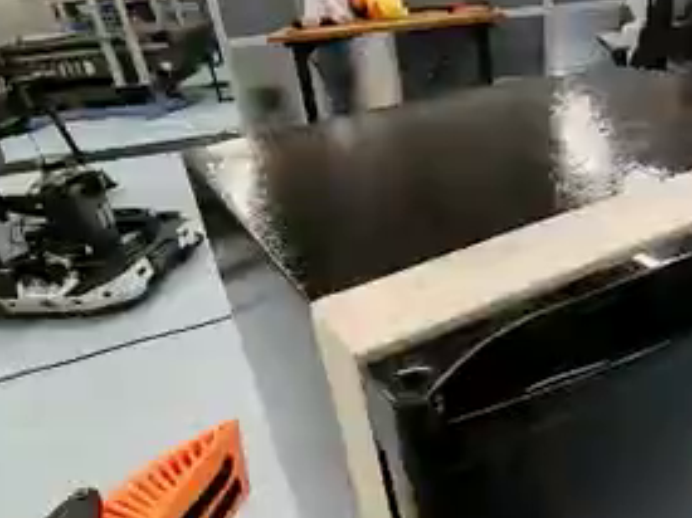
What's the depth of point <632, 448> in this frame?
approx. 23 centimetres
what is distance of point <652, 121> to the camera
approx. 40 centimetres
Straight-line distance, point <18, 280> to point <632, 448>?
approx. 240 centimetres
ok so point <338, 33> and point <127, 280>, which one is further away from the camera in this shot
point <338, 33>
So which is further, point <393, 338> or point <237, 41>?
point <237, 41>
